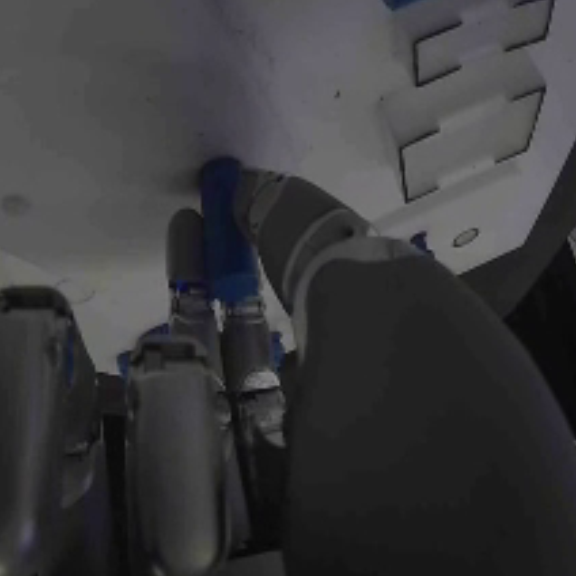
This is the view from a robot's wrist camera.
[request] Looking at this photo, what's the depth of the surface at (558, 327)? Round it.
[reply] 111 centimetres.
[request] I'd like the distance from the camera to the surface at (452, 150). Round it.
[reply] 14 centimetres.
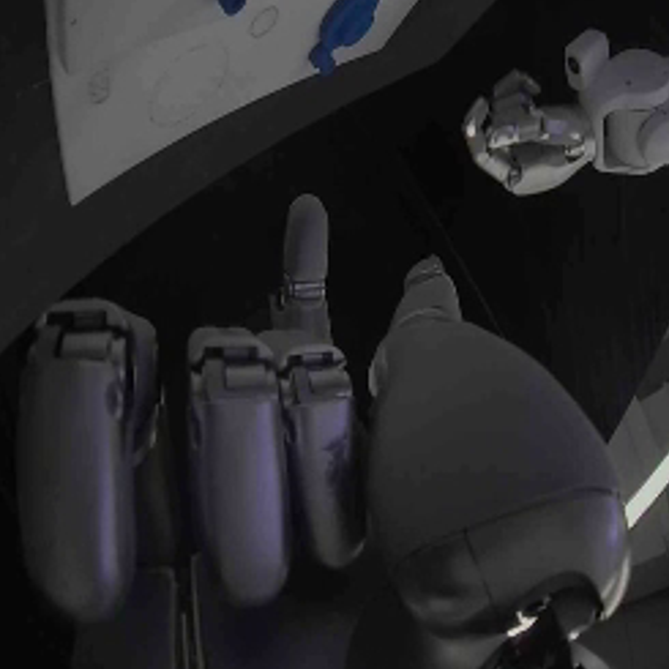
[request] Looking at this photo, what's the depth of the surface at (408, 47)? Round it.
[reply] 47 centimetres.
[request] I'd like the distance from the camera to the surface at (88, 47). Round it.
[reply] 11 centimetres.
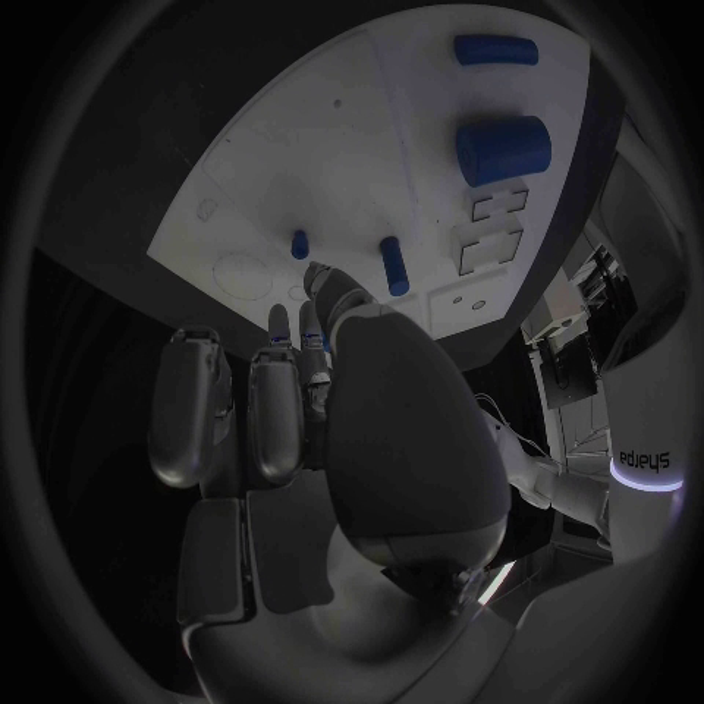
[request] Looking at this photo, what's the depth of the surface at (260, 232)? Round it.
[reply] 12 centimetres.
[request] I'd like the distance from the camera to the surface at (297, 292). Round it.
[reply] 21 centimetres.
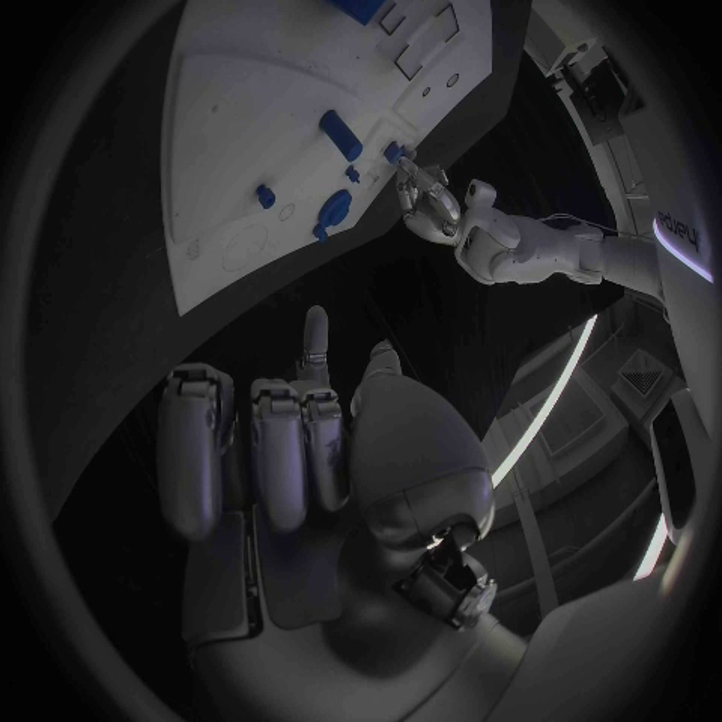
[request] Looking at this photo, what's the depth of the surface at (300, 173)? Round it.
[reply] 15 centimetres.
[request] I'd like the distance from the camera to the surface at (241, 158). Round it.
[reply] 10 centimetres.
